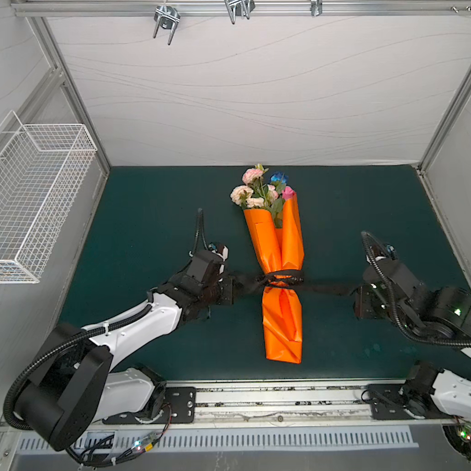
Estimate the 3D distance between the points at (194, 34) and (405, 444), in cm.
109.1
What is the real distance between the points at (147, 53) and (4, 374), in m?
0.860
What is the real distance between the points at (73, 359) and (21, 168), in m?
0.504
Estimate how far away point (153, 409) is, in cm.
66.4
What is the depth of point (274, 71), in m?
0.980
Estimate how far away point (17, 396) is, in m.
0.426
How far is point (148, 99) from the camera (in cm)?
104.1
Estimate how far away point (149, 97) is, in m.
1.039
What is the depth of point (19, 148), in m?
0.765
